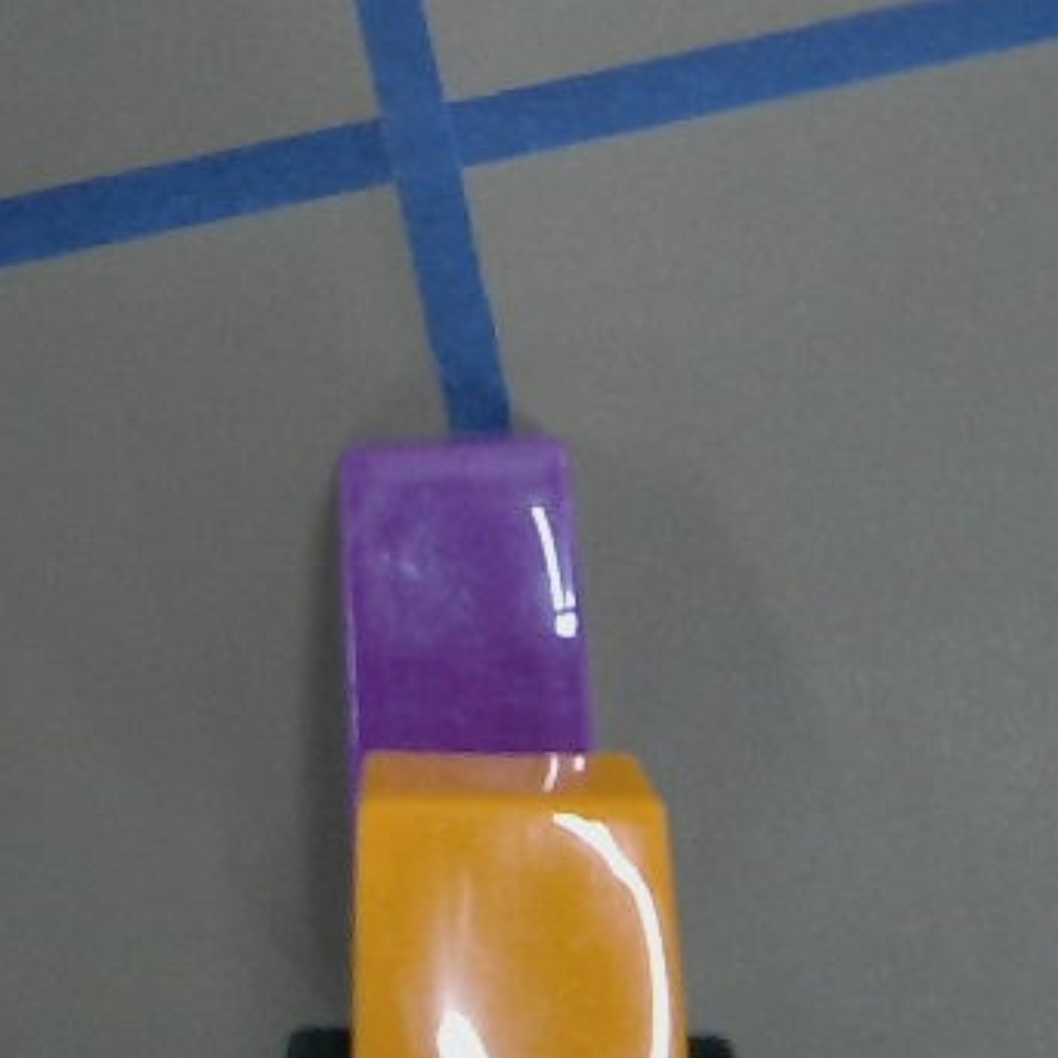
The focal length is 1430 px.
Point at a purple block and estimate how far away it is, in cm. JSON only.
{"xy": [459, 592], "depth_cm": 18.9}
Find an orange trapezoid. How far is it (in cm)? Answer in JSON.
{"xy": [511, 917], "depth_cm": 14.6}
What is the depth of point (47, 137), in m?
0.214
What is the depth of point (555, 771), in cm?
15.7
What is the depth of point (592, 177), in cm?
21.4
